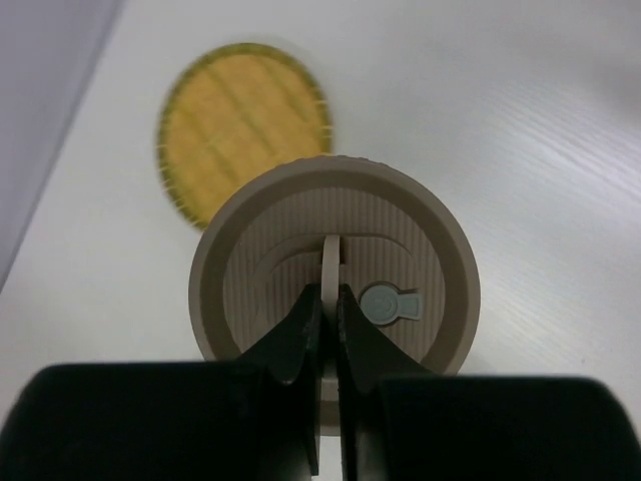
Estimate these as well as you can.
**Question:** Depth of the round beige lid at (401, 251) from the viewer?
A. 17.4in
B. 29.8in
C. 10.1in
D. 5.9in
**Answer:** D.

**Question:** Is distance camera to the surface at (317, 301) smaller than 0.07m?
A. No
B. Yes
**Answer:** A.

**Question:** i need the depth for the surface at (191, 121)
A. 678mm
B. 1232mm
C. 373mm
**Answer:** C.

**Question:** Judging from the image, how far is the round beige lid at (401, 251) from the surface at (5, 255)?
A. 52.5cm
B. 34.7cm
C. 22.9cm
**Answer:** A.

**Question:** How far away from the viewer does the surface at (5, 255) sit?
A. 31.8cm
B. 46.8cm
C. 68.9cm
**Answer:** B.

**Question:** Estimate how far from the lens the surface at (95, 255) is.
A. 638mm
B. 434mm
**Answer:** B.

